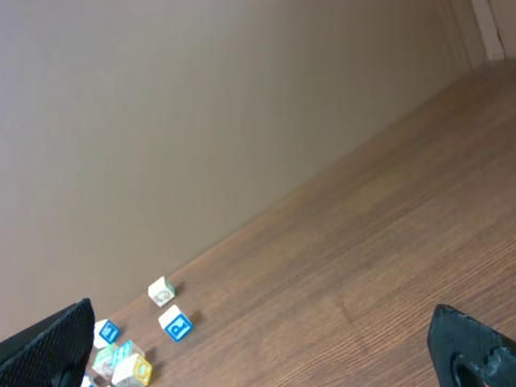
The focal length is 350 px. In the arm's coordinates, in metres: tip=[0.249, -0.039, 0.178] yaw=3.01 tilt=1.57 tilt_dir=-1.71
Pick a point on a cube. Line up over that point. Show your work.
Cube: pixel (174, 323)
Spot straight below the gripper: below the picture
Offset right in the picture ≈ -0.238 m
Offset up in the picture ≈ 0.268 m
Picture right, in the arm's axes = (cos(yaw), sin(yaw)) = (cos(3.01), sin(3.01)) = (-0.991, 0.131)
Picture up, in the arm's axes = (-sin(yaw), cos(yaw)) = (-0.131, -0.991)
Move = offset right × picture right + offset up × picture up = -0.238 × (-0.991, 0.131) + 0.268 × (-0.131, -0.991) = (0.201, -0.297) m
Goal = tip + move = (0.249, -0.039) + (0.201, -0.297) = (0.450, -0.336) m
Length of the move = √(0.201² + (-0.297)²) = 0.359 m
Lined up before moving (within 0.02 m)? 0.359 ≥ 0.02, so no
